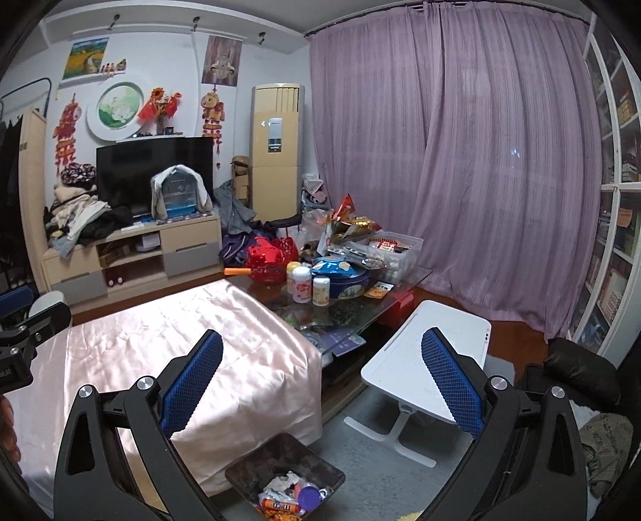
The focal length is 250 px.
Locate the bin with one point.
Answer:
[248,473]

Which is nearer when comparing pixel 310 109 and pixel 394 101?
pixel 394 101

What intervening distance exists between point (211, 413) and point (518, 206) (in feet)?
5.90

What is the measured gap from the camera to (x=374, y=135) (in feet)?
5.99

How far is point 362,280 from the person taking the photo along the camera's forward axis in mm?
815

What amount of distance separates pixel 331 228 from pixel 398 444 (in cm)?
83.2

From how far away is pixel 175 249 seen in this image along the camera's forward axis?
1606 mm

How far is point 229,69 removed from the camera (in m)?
1.82

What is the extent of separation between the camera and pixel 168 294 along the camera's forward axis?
154.5cm

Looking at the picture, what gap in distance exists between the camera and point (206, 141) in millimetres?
1873

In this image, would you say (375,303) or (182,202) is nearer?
(375,303)

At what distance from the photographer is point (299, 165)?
2.17 m

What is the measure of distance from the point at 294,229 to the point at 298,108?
1129 mm

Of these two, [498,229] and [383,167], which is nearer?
[498,229]

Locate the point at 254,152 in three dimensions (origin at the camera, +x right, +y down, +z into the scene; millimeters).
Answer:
(-594, -1008, 2026)

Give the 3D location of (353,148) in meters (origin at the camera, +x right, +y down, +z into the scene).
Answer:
(0.293, -1.025, 2.002)

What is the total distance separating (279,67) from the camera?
2134mm

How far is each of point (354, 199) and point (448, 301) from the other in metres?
1.19
